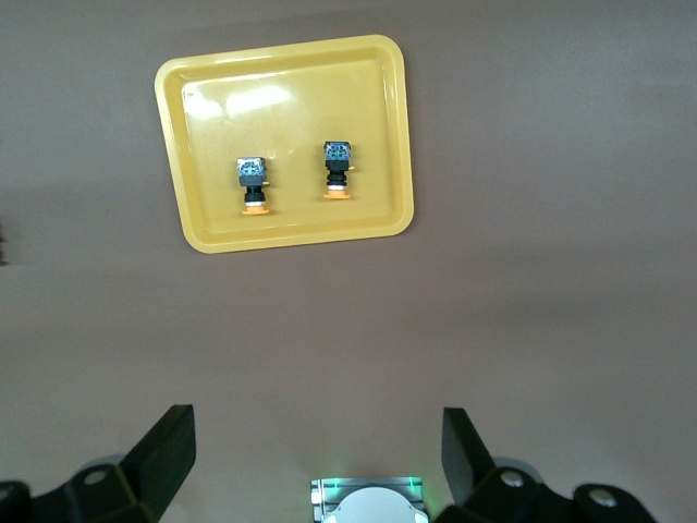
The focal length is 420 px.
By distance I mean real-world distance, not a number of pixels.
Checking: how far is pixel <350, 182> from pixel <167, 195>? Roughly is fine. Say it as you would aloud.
twenty-seven centimetres
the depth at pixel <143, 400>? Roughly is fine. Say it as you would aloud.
seventy-one centimetres
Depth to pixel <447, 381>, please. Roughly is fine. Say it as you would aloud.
sixty-nine centimetres
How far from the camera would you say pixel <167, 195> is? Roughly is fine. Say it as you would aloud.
sixty-three centimetres
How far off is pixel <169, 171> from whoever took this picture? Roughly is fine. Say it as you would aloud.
sixty-two centimetres
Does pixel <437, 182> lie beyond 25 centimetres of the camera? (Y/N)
Y
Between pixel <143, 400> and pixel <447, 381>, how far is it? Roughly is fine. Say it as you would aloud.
fifty-one centimetres
